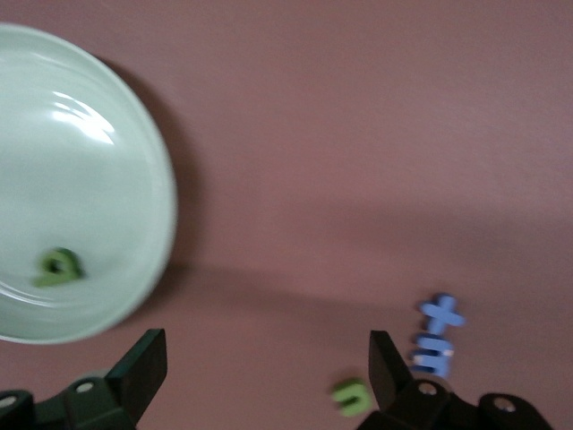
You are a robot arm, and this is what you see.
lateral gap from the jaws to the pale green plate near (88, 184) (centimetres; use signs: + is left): 13
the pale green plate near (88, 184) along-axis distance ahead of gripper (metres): 0.08
